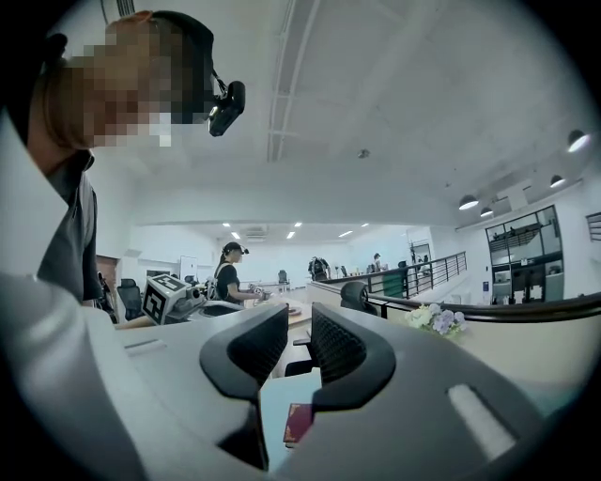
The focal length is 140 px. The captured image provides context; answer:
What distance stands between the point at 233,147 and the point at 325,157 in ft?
5.88

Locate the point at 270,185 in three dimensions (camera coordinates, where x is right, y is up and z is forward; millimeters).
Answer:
(-567, 883, 2509)

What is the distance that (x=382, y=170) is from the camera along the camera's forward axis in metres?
3.06

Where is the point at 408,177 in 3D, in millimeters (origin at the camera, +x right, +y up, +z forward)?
(2904, 1519, 3139)

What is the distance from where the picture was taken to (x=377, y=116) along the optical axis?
177.7cm

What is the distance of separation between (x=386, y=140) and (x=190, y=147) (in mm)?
3600

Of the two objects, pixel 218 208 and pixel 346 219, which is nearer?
pixel 218 208

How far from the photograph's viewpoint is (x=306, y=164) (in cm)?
272.6

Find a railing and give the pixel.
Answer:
(439, 272)

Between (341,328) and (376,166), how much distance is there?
382.5 centimetres

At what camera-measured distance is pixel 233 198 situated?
2291 mm

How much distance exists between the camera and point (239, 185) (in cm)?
235.6

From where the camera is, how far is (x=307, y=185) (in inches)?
105.47

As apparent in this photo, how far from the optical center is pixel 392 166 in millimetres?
2982

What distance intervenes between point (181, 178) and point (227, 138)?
116.1 centimetres

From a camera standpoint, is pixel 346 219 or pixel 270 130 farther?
pixel 346 219

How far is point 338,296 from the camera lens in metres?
1.37
